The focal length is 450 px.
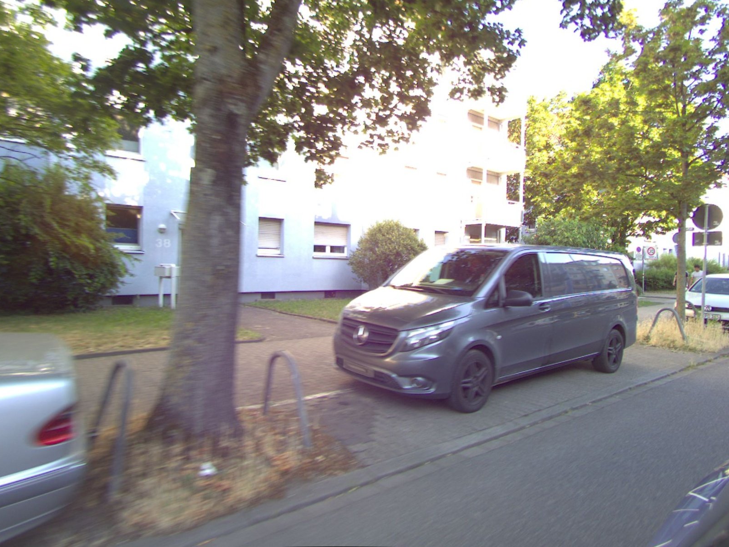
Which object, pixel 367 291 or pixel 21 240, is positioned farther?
pixel 21 240

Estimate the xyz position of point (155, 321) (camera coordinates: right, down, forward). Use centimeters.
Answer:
(-435, 95, 917)

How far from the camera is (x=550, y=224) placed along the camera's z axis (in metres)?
23.2

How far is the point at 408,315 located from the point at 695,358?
19.4ft

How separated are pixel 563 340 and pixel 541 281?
804 mm

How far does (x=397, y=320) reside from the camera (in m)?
4.84

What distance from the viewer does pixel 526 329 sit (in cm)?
551

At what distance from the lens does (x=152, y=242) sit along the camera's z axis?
13.9 meters

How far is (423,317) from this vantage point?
4797mm

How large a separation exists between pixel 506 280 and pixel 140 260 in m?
11.8

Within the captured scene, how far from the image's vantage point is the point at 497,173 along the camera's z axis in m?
24.6

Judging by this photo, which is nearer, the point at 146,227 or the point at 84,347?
the point at 84,347

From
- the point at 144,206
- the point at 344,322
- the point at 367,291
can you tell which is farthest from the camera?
the point at 144,206

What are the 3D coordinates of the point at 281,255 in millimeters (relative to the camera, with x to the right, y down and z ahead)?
(-3109, -644, 16827)

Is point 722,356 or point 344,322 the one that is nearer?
point 344,322

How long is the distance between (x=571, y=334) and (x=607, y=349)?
115cm

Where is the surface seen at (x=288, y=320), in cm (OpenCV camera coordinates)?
(-191, 113, 1122)

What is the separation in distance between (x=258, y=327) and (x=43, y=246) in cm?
515

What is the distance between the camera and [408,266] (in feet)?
21.2

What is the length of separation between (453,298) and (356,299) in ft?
4.28

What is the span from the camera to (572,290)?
6.18 meters

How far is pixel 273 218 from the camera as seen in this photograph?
55.4ft

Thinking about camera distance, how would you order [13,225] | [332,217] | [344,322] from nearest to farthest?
[344,322], [13,225], [332,217]
